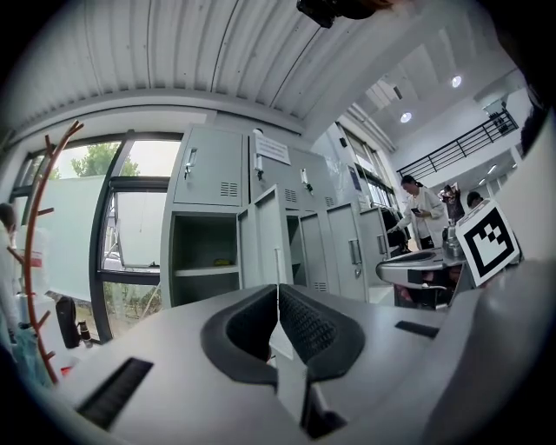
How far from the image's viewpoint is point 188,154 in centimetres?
48.2

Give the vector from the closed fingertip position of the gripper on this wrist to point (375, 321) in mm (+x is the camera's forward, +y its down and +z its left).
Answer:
(-63, -3, -41)

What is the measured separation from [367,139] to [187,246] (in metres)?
6.64

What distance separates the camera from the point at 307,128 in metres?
1.61

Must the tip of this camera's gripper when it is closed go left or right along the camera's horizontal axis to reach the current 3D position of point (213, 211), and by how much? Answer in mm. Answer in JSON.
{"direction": "left", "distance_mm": 254}

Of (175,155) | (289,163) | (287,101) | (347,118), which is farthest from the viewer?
(347,118)

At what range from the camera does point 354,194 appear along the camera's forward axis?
1.12 metres

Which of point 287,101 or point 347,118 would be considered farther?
point 347,118

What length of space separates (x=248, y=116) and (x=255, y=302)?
189.6cm

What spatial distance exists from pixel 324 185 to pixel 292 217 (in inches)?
14.15

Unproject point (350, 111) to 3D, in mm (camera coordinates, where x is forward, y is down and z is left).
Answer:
(3361, -3680, -2460)

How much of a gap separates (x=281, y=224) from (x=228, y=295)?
232mm

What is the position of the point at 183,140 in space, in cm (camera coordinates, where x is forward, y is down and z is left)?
(48.5, -37.7, 44.1)

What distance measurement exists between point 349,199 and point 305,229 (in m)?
0.69

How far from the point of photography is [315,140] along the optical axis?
5.807ft

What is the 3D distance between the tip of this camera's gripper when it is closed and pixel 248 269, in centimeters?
36.4

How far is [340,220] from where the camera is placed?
519 mm

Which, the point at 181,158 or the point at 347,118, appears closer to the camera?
the point at 181,158

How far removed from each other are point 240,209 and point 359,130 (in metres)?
5.83

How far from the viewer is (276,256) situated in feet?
1.02

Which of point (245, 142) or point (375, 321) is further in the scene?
point (245, 142)

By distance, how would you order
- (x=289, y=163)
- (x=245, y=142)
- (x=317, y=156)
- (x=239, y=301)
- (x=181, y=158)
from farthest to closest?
(x=317, y=156), (x=289, y=163), (x=245, y=142), (x=181, y=158), (x=239, y=301)

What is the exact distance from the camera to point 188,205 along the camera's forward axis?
0.44 meters

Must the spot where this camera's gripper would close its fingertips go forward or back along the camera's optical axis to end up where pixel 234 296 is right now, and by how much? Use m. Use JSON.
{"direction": "back", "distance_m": 0.027}

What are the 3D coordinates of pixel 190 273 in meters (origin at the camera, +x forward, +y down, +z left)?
(0.421, 0.199, 0.325)

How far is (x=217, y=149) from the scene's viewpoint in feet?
1.80

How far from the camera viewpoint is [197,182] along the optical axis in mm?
473
